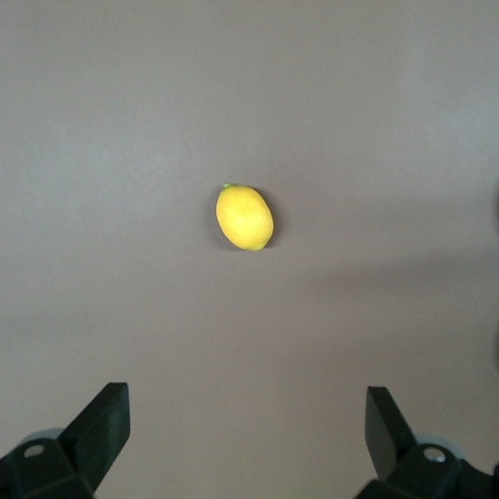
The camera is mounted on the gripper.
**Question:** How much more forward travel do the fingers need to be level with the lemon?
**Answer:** 34.1 cm

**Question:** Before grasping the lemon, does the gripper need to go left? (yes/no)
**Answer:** Yes

